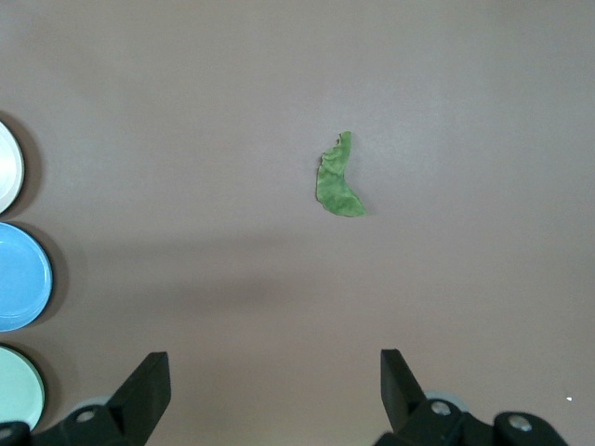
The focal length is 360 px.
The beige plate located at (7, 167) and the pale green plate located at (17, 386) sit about 39.9cm from each other.
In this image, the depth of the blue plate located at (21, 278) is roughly 64.4cm.
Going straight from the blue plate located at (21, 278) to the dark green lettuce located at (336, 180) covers 59.1cm.
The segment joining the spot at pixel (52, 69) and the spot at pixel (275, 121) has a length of 39.2cm.
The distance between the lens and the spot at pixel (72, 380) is 67.5cm.
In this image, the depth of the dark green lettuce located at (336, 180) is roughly 61.2cm.
